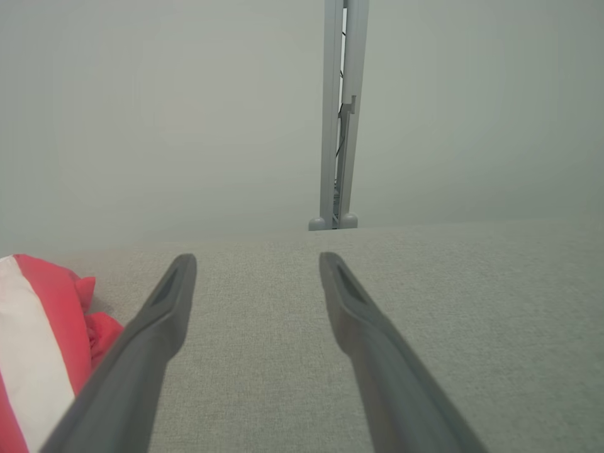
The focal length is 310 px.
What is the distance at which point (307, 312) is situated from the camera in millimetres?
297

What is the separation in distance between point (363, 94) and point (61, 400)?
0.647 metres

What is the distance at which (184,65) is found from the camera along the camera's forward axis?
1.828 feet

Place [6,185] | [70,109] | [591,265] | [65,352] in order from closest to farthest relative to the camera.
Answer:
[65,352] < [591,265] < [70,109] < [6,185]

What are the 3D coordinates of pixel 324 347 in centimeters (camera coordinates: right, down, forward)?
(1.9, 10.3, 26.1)

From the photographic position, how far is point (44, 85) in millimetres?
540

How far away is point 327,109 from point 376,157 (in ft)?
0.498

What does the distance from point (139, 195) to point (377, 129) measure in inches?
21.15

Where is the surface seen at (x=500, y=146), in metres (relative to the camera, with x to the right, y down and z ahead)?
(0.420, -0.168, 0.707)

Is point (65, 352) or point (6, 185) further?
point (6, 185)

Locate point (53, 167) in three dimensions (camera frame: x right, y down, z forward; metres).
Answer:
(-0.543, -0.133, 0.617)

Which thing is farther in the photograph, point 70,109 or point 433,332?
point 70,109

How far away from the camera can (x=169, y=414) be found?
8.13 inches

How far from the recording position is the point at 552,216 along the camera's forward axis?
2.632ft

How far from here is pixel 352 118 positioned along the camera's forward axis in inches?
25.53

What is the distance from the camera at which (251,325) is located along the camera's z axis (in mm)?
282

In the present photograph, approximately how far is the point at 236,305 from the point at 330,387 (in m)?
0.123

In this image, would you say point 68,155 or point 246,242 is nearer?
point 246,242

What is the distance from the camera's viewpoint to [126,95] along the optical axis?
0.567 metres

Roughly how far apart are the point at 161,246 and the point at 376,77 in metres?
0.500

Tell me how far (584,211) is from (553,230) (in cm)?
49.0

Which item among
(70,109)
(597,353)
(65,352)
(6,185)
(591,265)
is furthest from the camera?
(6,185)

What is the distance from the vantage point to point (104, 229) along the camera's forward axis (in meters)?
0.705
